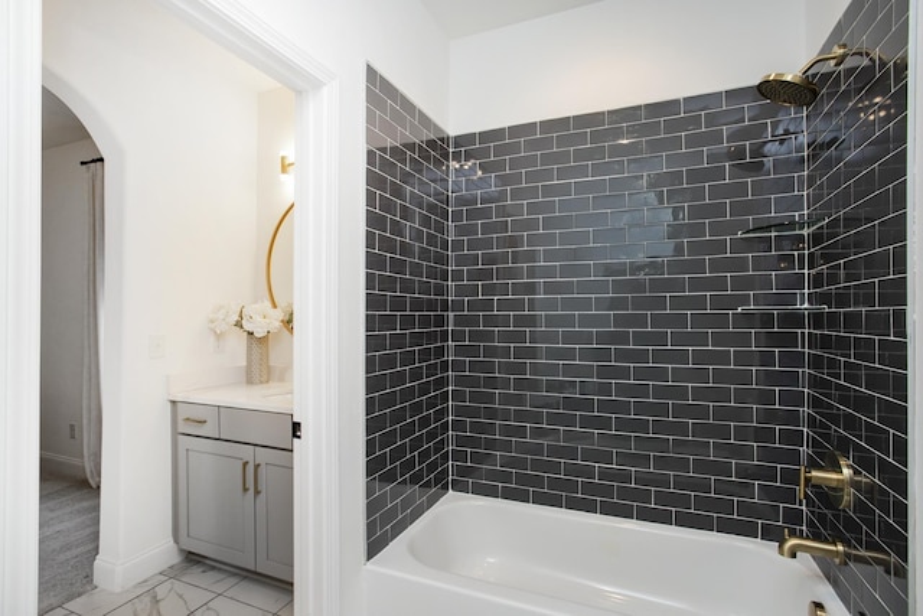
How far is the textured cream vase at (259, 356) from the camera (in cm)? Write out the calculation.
Endpoints: (258, 337), (257, 384)
True size: about 27.6 cm
Size in pixels = sqrt((258 - 257)^2 + (384 - 337)^2) = 47 px
Focal length: about 510 px
Distance = focal length * true size / size in pixels = 510 * 27.6 / 47 = 299.5 cm
